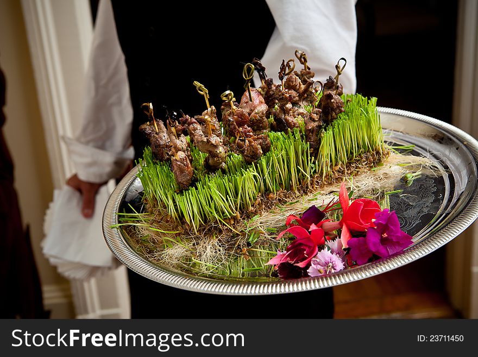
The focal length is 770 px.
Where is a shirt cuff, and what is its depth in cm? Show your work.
Position in the image: (97, 161)
Endpoints: (70, 156), (125, 167)
Size in the image = sqrt((125 - 70)^2 + (167 - 156)^2) = 56 px
True size ≈ 9.3 cm
Distance = focal length * true size / size in the image = 770 * 9.3 / 56 = 127.9 cm
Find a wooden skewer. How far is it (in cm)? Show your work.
Position in the image: (248, 77)
Endpoints: (247, 63), (249, 100)
Size in the image = sqrt((249 - 247)^2 + (100 - 63)^2) = 37 px
True size ≈ 4.3 cm
Distance = focal length * true size / size in the image = 770 * 4.3 / 37 = 89.5 cm
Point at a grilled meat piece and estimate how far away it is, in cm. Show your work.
Position in the image: (208, 145)
Endpoints: (189, 119), (224, 167)
Size in the image = sqrt((224 - 189)^2 + (167 - 119)^2) = 59 px
True size ≈ 7.2 cm
Distance = focal length * true size / size in the image = 770 * 7.2 / 59 = 94.0 cm
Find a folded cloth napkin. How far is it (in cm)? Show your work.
Position in the image: (76, 236)
Endpoints: (65, 186), (85, 278)
Size in the image = sqrt((85 - 65)^2 + (278 - 186)^2) = 94 px
True size ≈ 15.7 cm
Distance = focal length * true size / size in the image = 770 * 15.7 / 94 = 128.6 cm
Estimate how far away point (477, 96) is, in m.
1.560
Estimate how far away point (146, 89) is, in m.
1.136
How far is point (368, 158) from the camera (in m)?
1.023
